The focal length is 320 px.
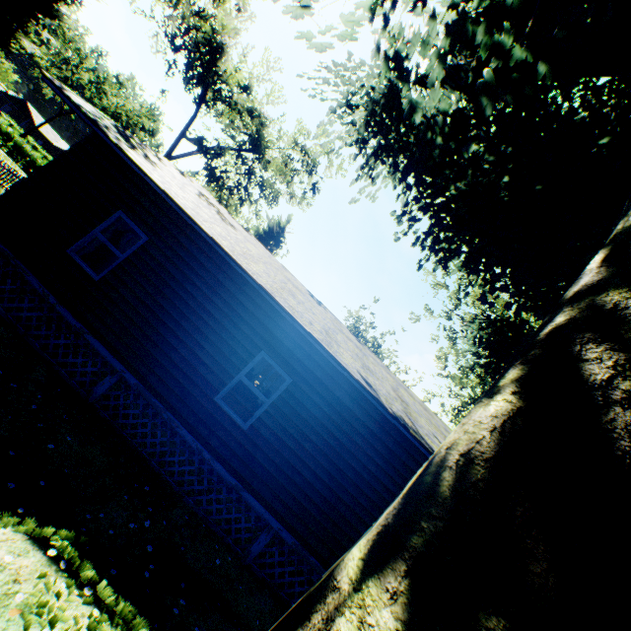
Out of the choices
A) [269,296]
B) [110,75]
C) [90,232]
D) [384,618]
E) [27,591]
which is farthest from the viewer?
[110,75]

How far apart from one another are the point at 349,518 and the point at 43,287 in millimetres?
8894

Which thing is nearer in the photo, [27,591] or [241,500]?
[27,591]

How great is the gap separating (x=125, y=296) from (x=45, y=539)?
5.33 metres

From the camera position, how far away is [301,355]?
7844 mm

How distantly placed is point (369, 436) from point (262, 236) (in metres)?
28.4

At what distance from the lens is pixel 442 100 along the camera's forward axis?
281 inches

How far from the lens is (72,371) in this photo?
7.71 metres

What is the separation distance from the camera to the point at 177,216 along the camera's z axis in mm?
8039

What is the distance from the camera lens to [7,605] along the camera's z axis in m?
2.67

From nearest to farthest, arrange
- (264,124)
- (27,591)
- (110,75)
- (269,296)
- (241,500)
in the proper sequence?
(27,591)
(269,296)
(241,500)
(264,124)
(110,75)

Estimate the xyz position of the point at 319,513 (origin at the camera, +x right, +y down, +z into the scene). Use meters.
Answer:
(0.10, 4.57, 7.29)

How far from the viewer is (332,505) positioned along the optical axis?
7.35 meters

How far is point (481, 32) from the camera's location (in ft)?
14.4

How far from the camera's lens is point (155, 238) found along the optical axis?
788 centimetres

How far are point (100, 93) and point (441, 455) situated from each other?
68947 mm

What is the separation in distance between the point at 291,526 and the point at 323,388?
315 centimetres

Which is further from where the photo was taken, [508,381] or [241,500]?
[241,500]

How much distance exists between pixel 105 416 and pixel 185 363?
6.78 ft

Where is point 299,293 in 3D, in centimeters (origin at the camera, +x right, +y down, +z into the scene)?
(-54, -73, 1041)

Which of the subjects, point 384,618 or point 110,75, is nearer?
point 384,618

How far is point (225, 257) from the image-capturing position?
6.77 metres

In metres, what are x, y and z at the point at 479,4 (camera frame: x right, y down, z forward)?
(3.74, -7.08, 7.18)
